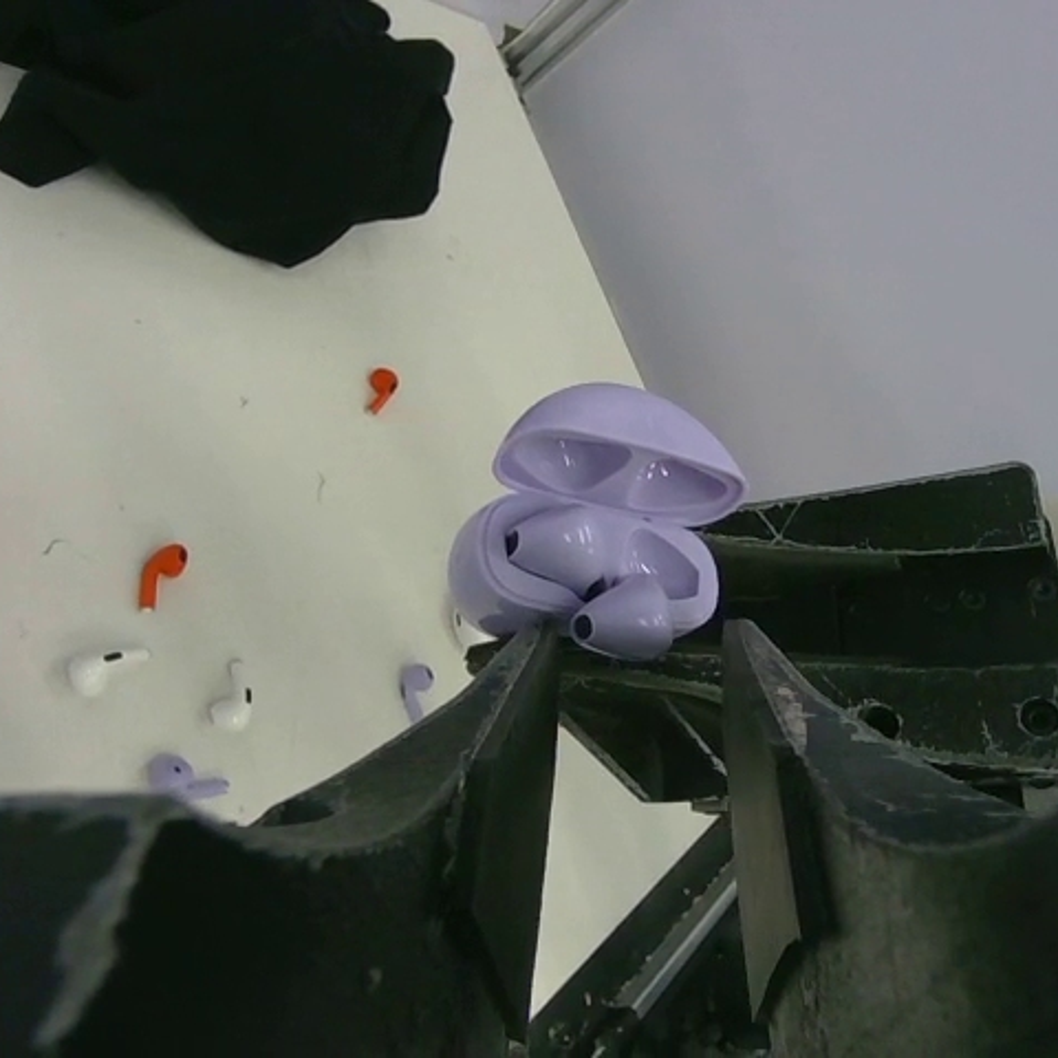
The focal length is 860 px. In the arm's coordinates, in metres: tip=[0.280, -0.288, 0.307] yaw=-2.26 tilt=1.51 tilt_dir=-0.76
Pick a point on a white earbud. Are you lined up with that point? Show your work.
White earbud: pixel (91, 671)
Going straight down, the gripper lands at: (636, 638)
Error right in the image ≈ -0.010 m
Error up in the image ≈ 0.078 m (measured parallel to the ground, though from here the point appears below the landing spot)
Image right, in the arm's axes = (cos(yaw), sin(yaw)) = (cos(-2.26), sin(-2.26)) = (-0.636, -0.772)
Image up, in the arm's axes = (-sin(yaw), cos(yaw)) = (0.772, -0.636)
Move = error right * image right + error up * image up = -0.010 * (-0.636, -0.772) + 0.078 * (0.772, -0.636) = (0.067, -0.042) m
Goal = tip + move = (0.280, -0.288) + (0.067, -0.042) = (0.347, -0.330) m
Distance to move = sqrt(0.067^2 + (-0.042)^2) = 0.079 m
Lined up (within 0.02 m)? 0.079 >= 0.02, so no
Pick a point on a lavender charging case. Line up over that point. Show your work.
Lavender charging case: pixel (609, 468)
Going straight down, the gripper lands at: (636, 638)
Error right in the image ≈ -0.018 m
Error up in the image ≈ 0.023 m
Image right, in the arm's axes = (cos(yaw), sin(yaw)) = (cos(-2.26), sin(-2.26)) = (-0.636, -0.772)
Image up, in the arm's axes = (-sin(yaw), cos(yaw)) = (0.772, -0.636)
Move = error right * image right + error up * image up = -0.018 * (-0.636, -0.772) + 0.023 * (0.772, -0.636) = (0.029, -0.001) m
Goal = tip + move = (0.280, -0.288) + (0.029, -0.001) = (0.309, -0.289) m
Distance to move = sqrt(0.029^2 + (-0.001)^2) = 0.029 m
Already lined up (within 0.02 m)? 0.029 >= 0.02, so no
